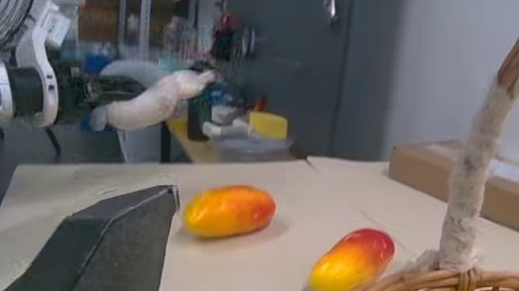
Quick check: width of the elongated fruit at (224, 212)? 5 centimetres.
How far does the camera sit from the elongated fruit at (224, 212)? 50 centimetres.
